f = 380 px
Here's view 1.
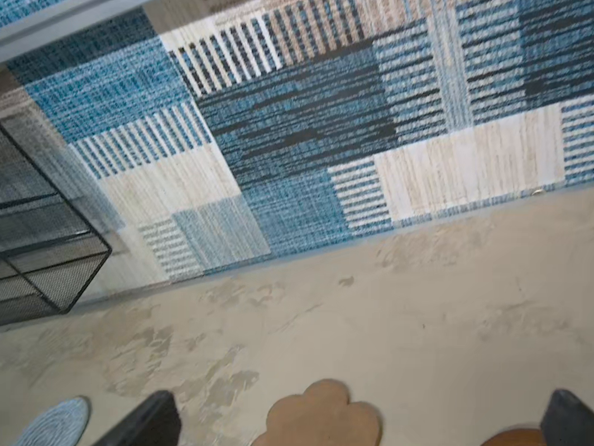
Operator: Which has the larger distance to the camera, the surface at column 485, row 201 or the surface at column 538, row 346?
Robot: The surface at column 485, row 201
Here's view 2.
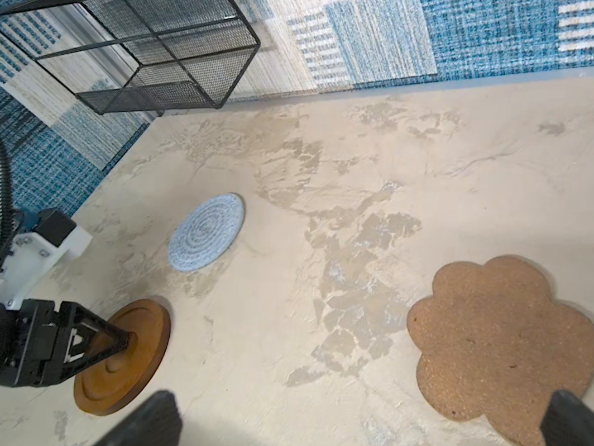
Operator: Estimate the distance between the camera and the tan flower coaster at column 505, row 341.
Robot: 24.1 cm
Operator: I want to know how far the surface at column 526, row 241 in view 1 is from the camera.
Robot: 42.0 cm
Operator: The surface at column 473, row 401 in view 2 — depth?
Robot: 23.4 cm
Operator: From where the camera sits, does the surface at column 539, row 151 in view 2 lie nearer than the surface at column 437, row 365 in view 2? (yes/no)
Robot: No
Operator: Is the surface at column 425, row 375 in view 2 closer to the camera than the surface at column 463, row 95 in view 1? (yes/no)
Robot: Yes
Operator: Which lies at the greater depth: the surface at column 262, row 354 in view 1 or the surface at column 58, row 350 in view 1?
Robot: The surface at column 58, row 350 in view 1
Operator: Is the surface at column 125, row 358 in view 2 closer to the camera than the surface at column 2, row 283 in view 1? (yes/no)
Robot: Yes
